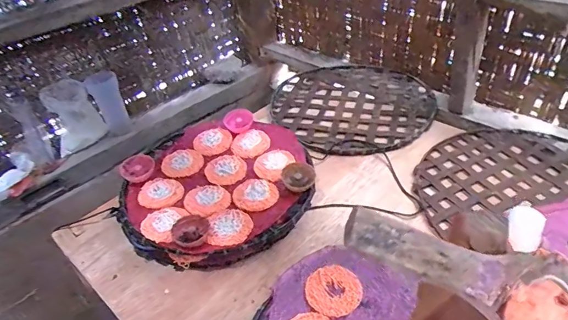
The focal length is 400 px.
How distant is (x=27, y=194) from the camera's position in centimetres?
98.2

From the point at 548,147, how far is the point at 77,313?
1.281 m

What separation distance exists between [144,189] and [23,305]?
0.651 meters

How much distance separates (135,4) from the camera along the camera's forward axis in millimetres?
1090

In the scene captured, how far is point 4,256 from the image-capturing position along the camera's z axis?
99.7 centimetres

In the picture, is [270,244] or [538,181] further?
[538,181]

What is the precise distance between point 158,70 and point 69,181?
0.429 m

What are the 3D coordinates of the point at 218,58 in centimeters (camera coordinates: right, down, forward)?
(-22.2, -34.6, 136.8)

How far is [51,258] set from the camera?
106.5cm

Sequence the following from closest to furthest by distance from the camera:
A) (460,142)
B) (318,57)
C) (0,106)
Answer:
(460,142) < (0,106) < (318,57)

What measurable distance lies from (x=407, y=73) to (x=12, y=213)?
107.6 centimetres

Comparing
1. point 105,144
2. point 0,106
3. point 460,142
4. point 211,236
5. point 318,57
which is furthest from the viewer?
point 318,57

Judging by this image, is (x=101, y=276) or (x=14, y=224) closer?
(x=101, y=276)

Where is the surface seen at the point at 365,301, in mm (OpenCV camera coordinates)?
(116, 201, 570)

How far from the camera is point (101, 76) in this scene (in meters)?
1.068

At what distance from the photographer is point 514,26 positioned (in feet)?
2.954

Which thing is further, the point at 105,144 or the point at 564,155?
the point at 105,144

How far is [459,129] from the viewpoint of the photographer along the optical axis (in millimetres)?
879

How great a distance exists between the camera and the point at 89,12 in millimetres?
1001

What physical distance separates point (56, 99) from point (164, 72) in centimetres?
35.6

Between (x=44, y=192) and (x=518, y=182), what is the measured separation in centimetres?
106.8

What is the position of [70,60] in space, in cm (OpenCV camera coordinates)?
(-55.2, -25.6, 103.6)

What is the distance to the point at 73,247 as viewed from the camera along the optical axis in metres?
0.707
